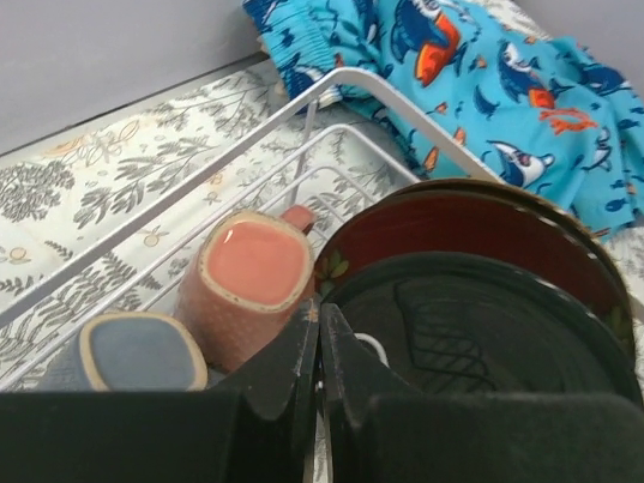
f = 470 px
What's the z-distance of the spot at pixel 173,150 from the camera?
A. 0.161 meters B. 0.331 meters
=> B
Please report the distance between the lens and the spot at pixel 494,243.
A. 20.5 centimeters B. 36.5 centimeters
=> A
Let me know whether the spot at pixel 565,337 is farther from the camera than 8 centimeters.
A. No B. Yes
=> B
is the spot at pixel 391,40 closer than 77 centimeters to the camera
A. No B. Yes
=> B
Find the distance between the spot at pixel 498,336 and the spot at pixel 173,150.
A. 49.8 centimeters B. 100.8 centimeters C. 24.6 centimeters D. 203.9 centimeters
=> C
